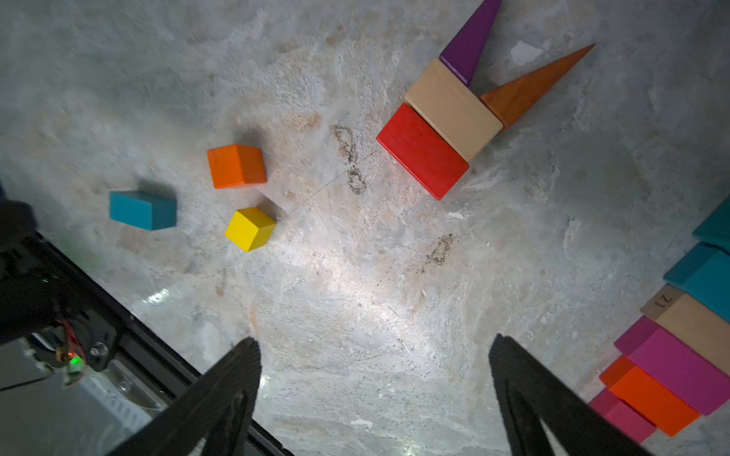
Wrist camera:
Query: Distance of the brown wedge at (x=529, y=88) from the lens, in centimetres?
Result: It's roughly 15.5 centimetres from the lens.
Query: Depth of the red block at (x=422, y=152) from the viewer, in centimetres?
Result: Depth: 16.7 centimetres.
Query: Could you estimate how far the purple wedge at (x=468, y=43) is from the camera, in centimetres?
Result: 16.0 centimetres from the camera.
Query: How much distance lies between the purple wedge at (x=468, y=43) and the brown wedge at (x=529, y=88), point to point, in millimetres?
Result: About 46 millimetres, straight-line.
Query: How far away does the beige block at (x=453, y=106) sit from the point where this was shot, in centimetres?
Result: 16.1 centimetres, roughly.
